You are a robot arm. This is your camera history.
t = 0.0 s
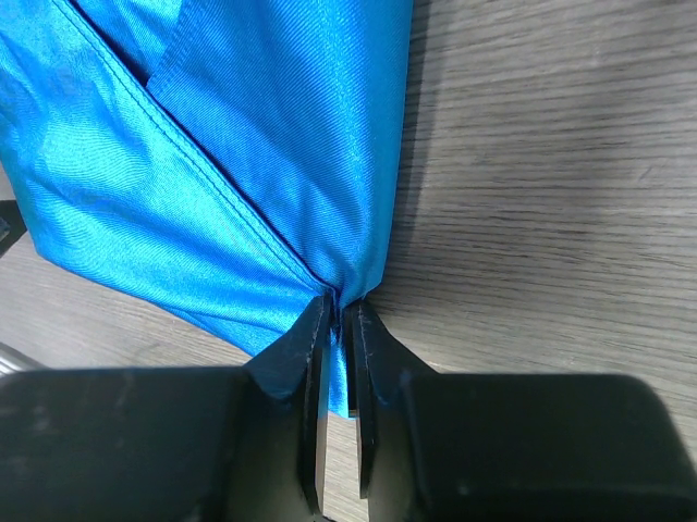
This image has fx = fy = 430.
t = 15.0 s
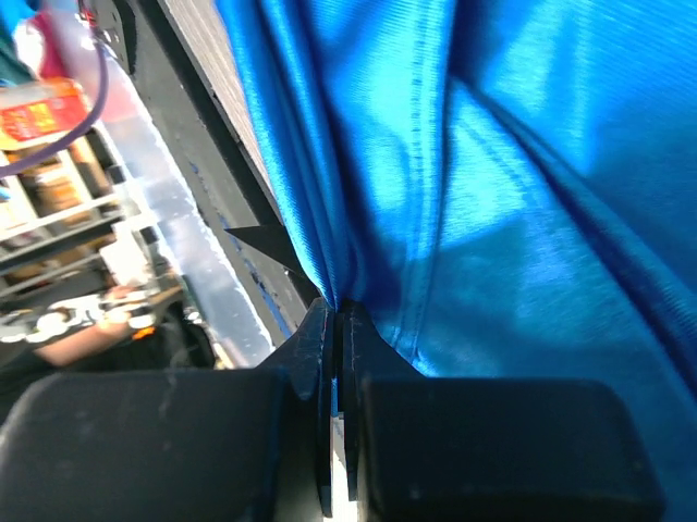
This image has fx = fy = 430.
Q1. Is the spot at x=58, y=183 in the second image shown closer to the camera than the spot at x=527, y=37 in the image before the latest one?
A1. no

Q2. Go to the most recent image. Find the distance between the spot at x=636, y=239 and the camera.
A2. 0.082 meters

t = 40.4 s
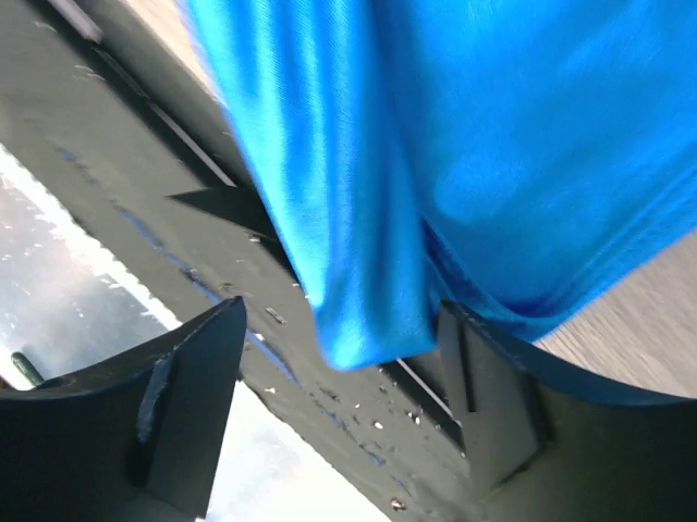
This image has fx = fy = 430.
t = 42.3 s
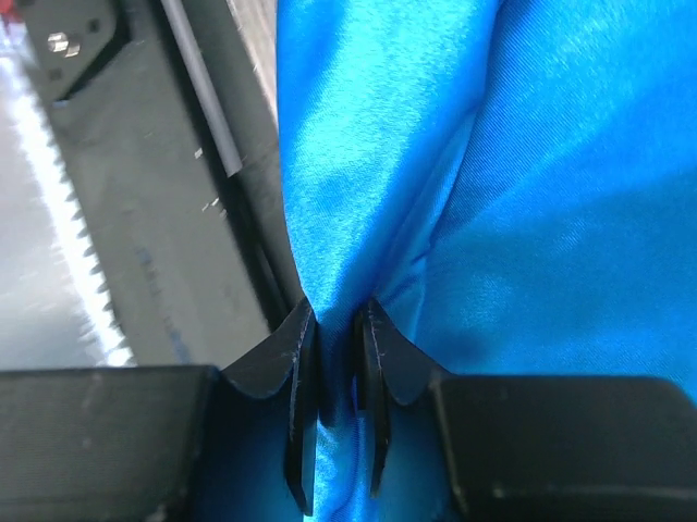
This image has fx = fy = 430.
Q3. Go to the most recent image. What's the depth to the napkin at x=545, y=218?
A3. 0.119 meters

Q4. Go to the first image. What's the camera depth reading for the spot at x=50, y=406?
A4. 0.033 meters

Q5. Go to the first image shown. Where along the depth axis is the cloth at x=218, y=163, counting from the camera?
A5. 0.150 meters

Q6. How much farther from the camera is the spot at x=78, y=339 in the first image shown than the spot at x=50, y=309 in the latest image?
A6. 0.074 meters

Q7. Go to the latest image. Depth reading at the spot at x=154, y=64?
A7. 0.188 meters

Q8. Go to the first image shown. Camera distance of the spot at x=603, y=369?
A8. 0.113 meters

